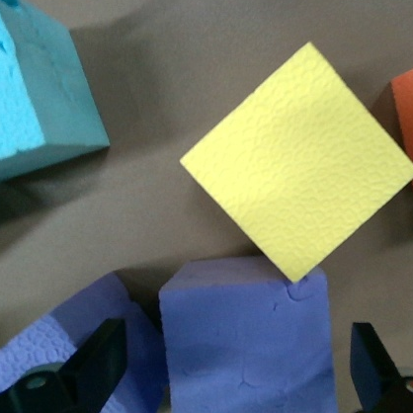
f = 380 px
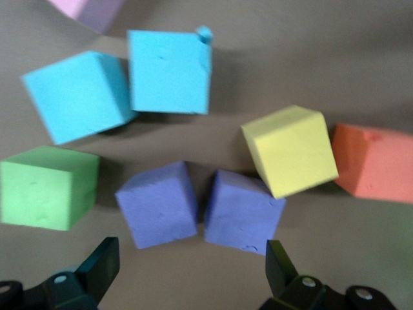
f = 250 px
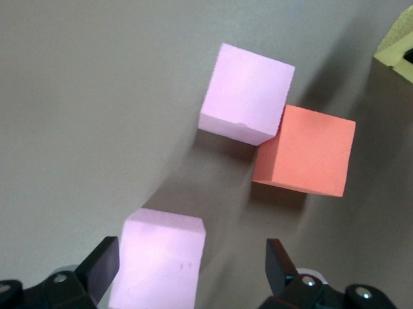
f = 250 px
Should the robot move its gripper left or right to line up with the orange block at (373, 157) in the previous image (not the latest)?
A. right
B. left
A
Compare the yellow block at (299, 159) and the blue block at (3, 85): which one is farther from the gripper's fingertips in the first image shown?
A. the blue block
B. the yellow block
A
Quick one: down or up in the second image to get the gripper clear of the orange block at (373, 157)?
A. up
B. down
B
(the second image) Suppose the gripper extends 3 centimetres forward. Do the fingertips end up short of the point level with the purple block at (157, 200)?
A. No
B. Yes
B
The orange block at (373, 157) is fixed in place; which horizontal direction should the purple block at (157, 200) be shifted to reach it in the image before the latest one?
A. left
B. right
B
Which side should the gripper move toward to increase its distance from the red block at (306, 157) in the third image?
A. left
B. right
A
